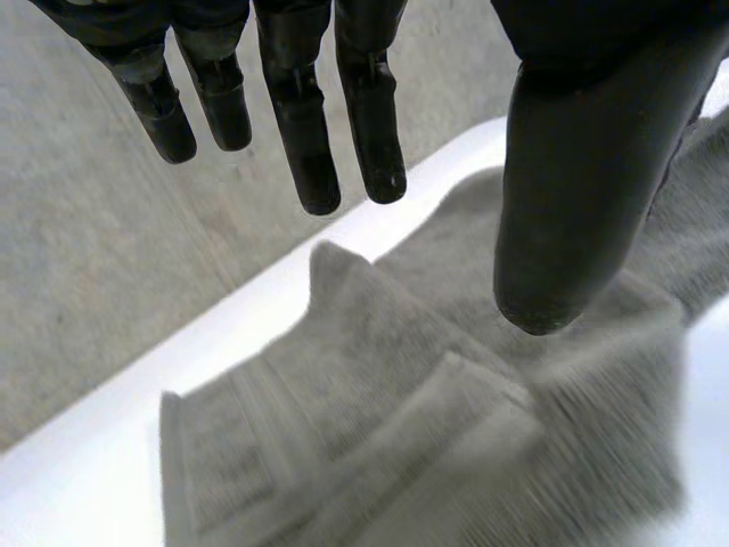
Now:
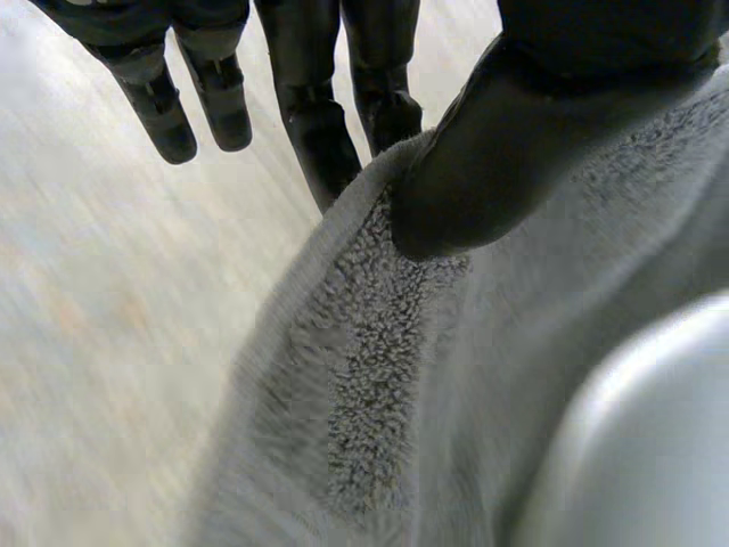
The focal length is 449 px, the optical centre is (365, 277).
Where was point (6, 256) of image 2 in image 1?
out of view
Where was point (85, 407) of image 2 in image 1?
out of view
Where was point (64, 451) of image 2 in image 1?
out of view
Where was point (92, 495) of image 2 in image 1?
out of view
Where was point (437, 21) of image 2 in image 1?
out of view
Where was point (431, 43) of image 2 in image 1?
out of view
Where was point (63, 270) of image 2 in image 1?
out of view
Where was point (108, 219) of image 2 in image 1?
out of view
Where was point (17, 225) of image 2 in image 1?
out of view
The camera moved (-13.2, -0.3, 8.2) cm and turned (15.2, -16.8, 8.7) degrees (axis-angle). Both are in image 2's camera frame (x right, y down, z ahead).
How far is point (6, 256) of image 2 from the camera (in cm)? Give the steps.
Match in image 1: out of view, so can't triangulate
Depth ≈ 47.5 cm
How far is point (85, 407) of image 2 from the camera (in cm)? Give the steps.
Match in image 1: out of view, so can't triangulate
Depth ≈ 46.9 cm
